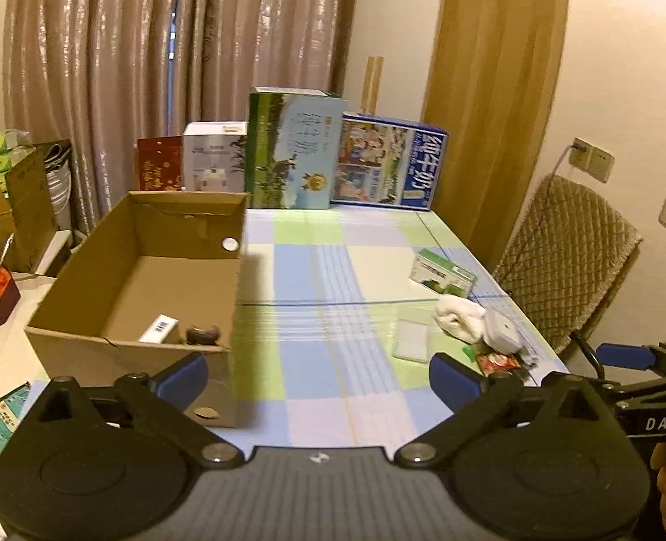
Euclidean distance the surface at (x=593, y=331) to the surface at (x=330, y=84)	1.53 m.
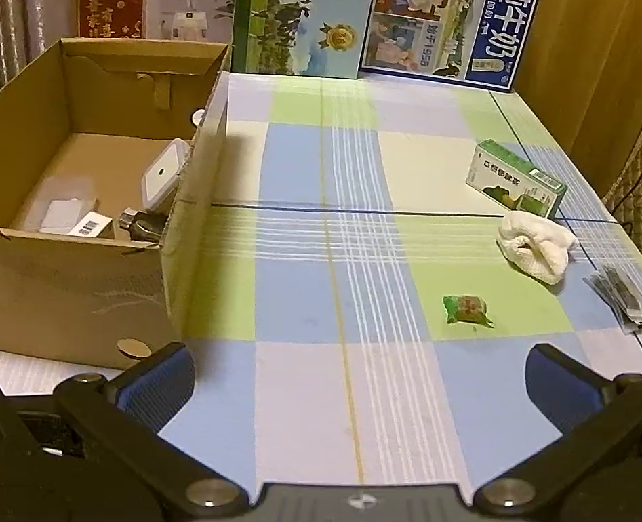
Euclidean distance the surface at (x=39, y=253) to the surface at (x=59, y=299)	0.04 m.
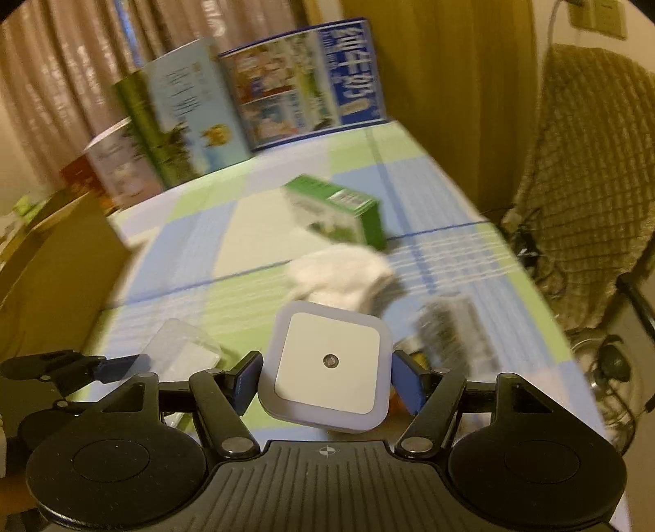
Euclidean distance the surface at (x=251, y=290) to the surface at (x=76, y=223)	0.29 m.
